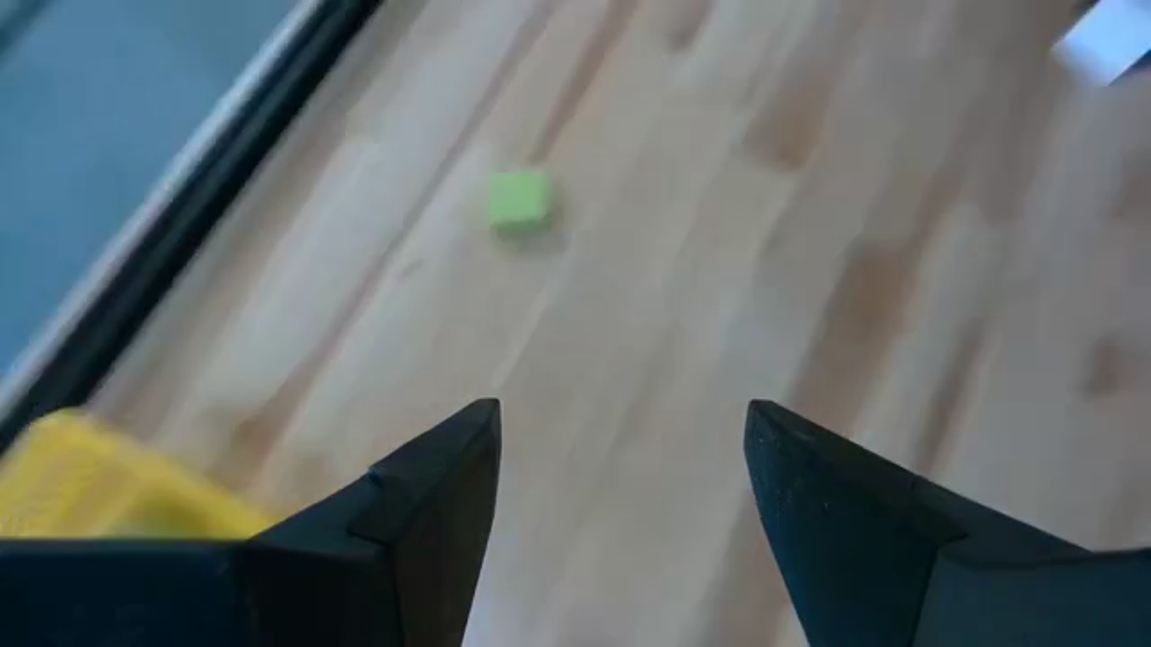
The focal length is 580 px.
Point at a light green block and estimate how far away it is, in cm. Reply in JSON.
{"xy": [522, 200], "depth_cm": 32.0}
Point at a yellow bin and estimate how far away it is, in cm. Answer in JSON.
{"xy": [90, 484], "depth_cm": 27.0}
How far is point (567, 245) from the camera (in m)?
0.33
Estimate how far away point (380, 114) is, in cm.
34.7
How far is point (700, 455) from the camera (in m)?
0.30
